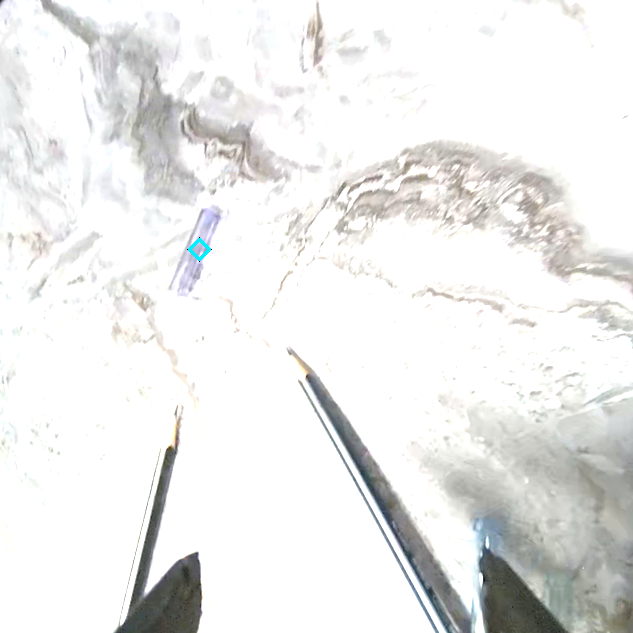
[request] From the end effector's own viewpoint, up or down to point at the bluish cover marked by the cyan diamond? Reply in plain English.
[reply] For pointing at the bluish cover marked by the cyan diamond, the required shift in the wrist image is up.
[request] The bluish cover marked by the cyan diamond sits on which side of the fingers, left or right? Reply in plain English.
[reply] Compared with the jaws, the bluish cover marked by the cyan diamond is off to the left.
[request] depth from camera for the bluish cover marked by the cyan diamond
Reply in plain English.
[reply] The bluish cover marked by the cyan diamond is at a depth of 23.7 cm.
